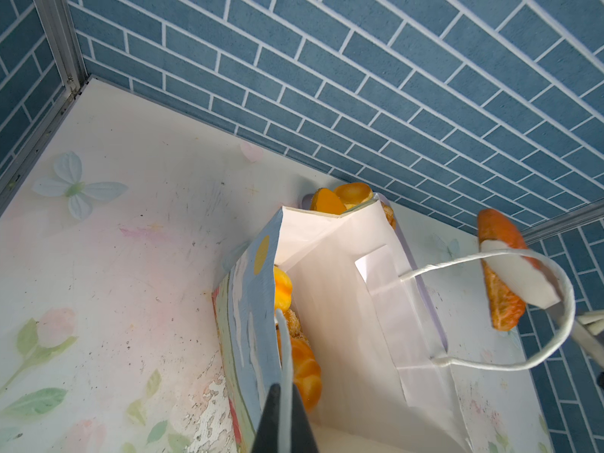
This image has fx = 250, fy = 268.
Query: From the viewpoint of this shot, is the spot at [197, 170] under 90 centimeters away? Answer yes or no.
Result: Yes
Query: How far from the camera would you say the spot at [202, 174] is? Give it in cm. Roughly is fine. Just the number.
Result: 49
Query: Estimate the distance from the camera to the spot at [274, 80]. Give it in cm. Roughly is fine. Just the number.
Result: 49
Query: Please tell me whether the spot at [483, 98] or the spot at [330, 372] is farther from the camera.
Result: spot at [483, 98]
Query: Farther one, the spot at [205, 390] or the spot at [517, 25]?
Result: spot at [517, 25]
